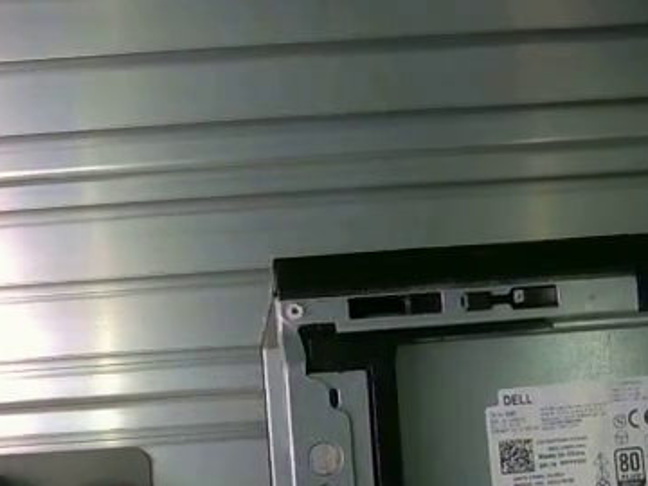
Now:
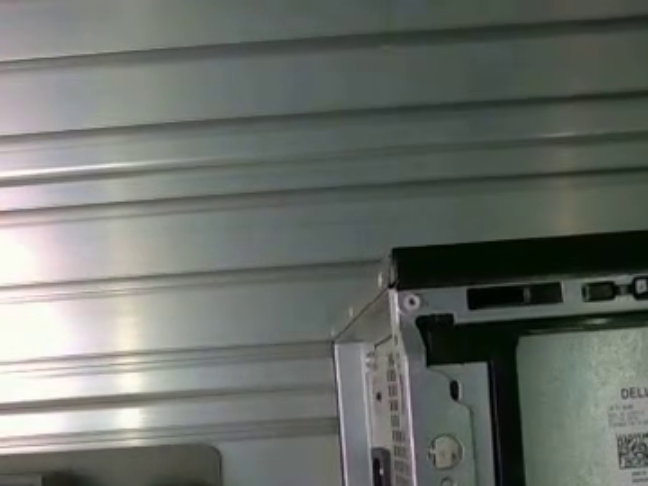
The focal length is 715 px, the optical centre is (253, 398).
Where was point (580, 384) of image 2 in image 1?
[463, 391]
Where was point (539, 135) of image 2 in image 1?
[466, 144]
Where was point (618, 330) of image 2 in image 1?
[500, 338]
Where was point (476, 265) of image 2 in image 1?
[356, 275]
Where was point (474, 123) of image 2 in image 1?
[402, 132]
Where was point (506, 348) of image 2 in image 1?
[386, 356]
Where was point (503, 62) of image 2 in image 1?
[431, 72]
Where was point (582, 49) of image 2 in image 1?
[508, 60]
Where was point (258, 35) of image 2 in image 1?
[190, 43]
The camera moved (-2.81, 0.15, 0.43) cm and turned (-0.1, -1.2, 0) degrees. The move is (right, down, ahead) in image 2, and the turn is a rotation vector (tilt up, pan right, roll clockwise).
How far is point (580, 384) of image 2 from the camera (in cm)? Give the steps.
Match in image 1: (463, 391)
Lens distortion: small
Corrected for the turn = (463, 391) rotated by (0.1, 1.2, 0) degrees = (479, 390)
Disparity in x = 479 - 580 = -101 px
Pixels from centre = 479 - 253 = 226 px
Depth = (focal length * move right - pixels from centre * move ahead) / disparity = (715 * (-2.81) - 226 * 0.43) / (-101) = (-2009.15 - 97.18) / (-101) = -2106.33 / (-101) = 20.9 cm
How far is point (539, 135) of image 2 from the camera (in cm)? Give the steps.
Match in image 1: (466, 144)
Lens distortion: small
Corrected for the turn = (466, 144) rotated by (0.1, 1.2, 0) degrees = (483, 141)
Disparity in x = 483 - 539 = -56 px
Pixels from centre = 483 - 253 = 230 px
Depth = (focal length * move right - pixels from centre * move ahead) / disparity = (715 * (-2.81) - 230 * 0.43) / (-56) = (-2009.15 - 98.9) / (-56) = -2108.05 / (-56) = 37.6 cm
